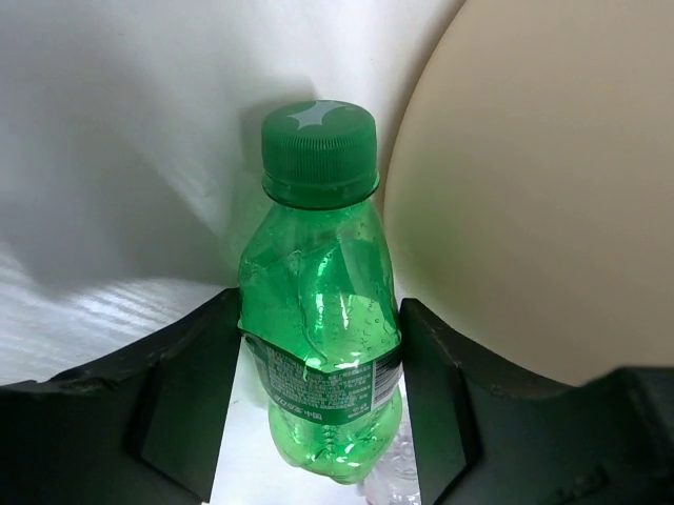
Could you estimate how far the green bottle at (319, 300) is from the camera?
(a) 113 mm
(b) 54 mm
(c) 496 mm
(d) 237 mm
(a) 113 mm
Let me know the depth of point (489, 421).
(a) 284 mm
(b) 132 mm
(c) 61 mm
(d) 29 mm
(c) 61 mm
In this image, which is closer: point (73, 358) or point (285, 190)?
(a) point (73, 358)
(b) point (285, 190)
(b) point (285, 190)
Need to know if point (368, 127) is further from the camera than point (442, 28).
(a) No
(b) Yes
(a) No
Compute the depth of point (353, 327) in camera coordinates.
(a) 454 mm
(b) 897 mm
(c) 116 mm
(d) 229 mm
(c) 116 mm
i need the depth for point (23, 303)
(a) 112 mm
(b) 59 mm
(a) 112 mm
